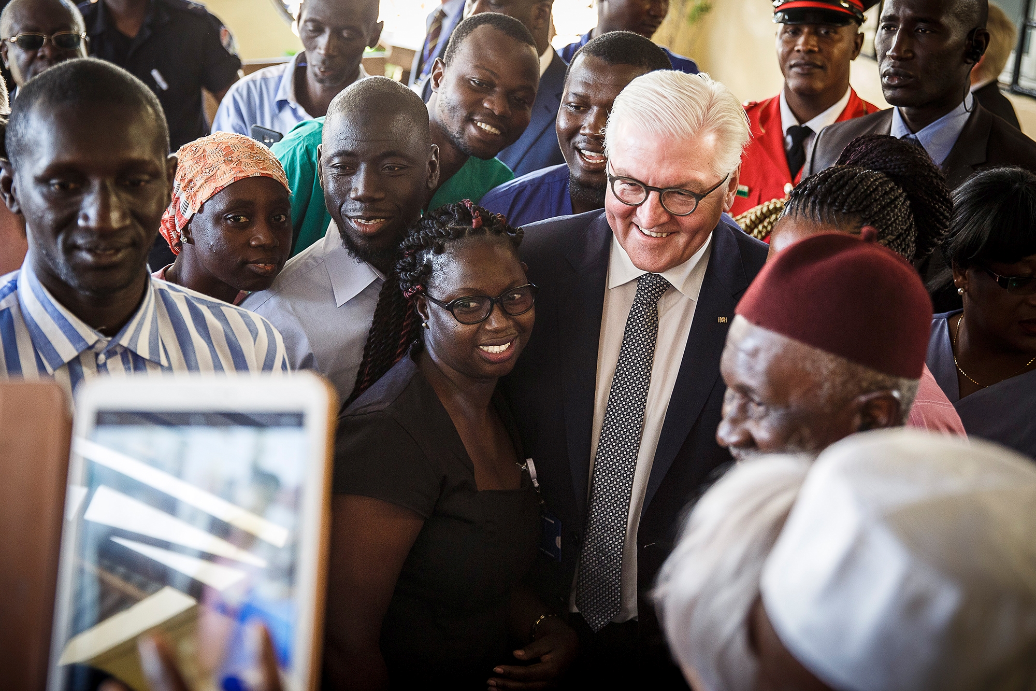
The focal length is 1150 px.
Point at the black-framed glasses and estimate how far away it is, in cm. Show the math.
Position in the image: (665, 194)
Edge pixels: (611, 189), (717, 189)
Span in pixels = 717 − 611 = 106 px
True span ≈ 14.4 cm
Distance = focal length × true span ÷ span in pixels = 1150 × 14.4 ÷ 106 = 156.2 cm
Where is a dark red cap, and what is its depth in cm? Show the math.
Position in the image: (845, 303)
Edge pixels: (758, 274), (930, 328)
Span in pixels = √((930 − 758)² + (328 − 274)²) = 180 px
True span ≈ 17.4 cm
Distance = focal length × true span ÷ span in pixels = 1150 × 17.4 ÷ 180 = 111.2 cm
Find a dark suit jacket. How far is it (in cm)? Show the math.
Position in the image: (574, 382)
Edge pixels: (602, 211), (642, 637)
Span in pixels = √((642 − 602)² + (637 − 211)²) = 428 px
True span ≈ 59.2 cm
Distance = focal length × true span ÷ span in pixels = 1150 × 59.2 ÷ 428 = 159.1 cm
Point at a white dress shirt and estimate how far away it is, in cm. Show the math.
Position in the image: (661, 377)
Edge pixels: (617, 619), (710, 234)
Span in pixels = √((710 − 617)² + (619 − 234)²) = 396 px
True span ≈ 55.4 cm
Distance = focal length × true span ÷ span in pixels = 1150 × 55.4 ÷ 396 = 160.9 cm
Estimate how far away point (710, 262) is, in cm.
162.3
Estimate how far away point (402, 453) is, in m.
1.392
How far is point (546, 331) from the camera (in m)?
1.617
